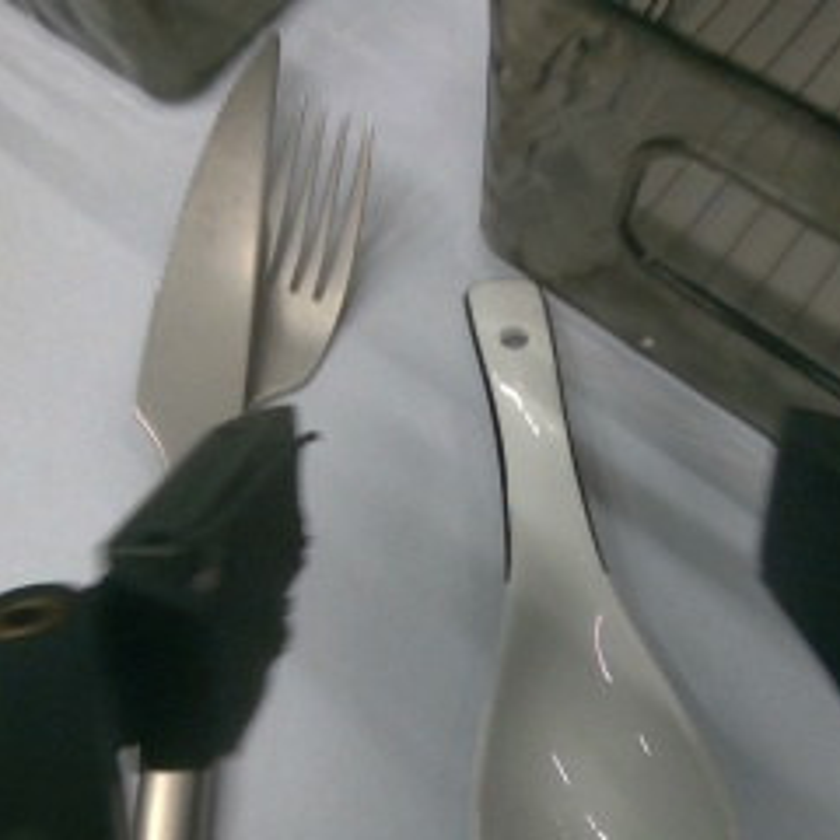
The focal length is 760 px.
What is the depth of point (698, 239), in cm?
12.5
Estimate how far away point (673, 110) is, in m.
0.106
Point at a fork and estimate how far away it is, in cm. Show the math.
Pixel: (306, 260)
Opposite edges: (263, 253), (353, 267)
Span in pixels = sqrt((353 - 263)^2 + (267 - 253)^2) = 91 px
Real span: about 2.0 cm
Distance = focal length * real span / span in pixels = 760 * 2.0 / 91 = 16.7 cm
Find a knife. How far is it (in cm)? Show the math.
Pixel: (197, 344)
Opposite edges: (174, 244), (257, 254)
Span in pixels = sqrt((257 - 174)^2 + (254 - 244)^2) = 84 px
Real span: about 1.8 cm
Distance = focal length * real span / span in pixels = 760 * 1.8 / 84 = 16.3 cm
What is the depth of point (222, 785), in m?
0.138
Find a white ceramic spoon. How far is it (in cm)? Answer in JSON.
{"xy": [596, 764], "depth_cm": 13.0}
